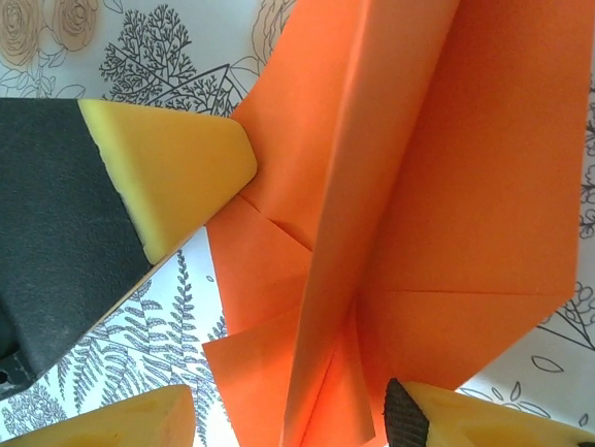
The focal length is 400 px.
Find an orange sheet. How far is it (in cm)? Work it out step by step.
Pixel: (398, 242)
Opposite edges: (208, 230), (576, 258)
Size in the image = sqrt((576 - 208)**2 + (258 - 230)**2) = 369 px
Real size ~ 9.2 cm
Depth = focal length * real size / size in the image = 400 * 9.2 / 369 = 10.0 cm
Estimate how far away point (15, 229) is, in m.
0.078
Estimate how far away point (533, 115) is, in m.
0.087
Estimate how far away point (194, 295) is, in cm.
14.7
